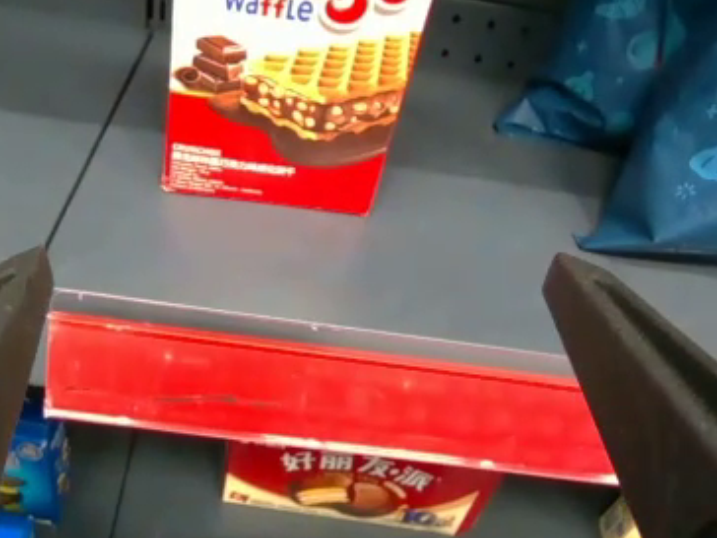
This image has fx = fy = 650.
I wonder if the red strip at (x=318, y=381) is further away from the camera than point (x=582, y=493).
No
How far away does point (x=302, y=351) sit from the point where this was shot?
About 24.9cm
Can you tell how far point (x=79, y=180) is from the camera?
About 29.6cm
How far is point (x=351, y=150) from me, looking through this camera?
About 31.8cm
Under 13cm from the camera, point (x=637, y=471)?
Yes
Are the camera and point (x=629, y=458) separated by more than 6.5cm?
Yes
